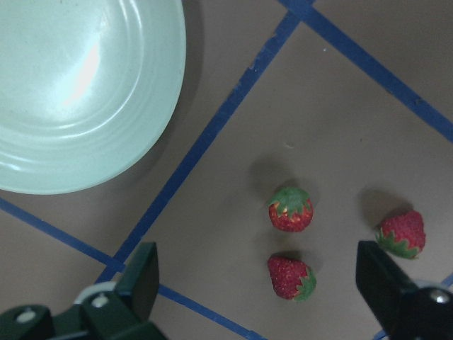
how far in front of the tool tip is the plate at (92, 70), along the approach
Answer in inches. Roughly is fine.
3 inches
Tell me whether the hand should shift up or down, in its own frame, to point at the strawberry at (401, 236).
Down
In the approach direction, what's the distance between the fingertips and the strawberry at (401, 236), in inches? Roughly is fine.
3 inches
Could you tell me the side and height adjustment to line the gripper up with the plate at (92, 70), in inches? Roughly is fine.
Left by 4 inches; up by 3 inches
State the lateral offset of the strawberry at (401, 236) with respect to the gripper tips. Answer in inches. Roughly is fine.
Right by 4 inches
